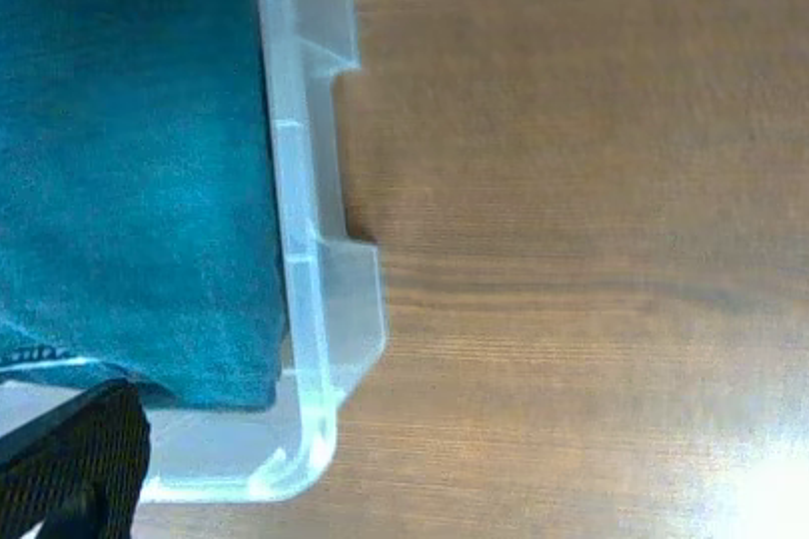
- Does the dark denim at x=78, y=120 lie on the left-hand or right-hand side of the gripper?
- left
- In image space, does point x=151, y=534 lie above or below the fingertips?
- below
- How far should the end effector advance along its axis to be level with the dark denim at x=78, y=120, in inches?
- approx. 7.3 in
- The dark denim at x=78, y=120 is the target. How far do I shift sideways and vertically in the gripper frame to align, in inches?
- left: 6.3 in, down: 0.8 in
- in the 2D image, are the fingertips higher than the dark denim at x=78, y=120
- no
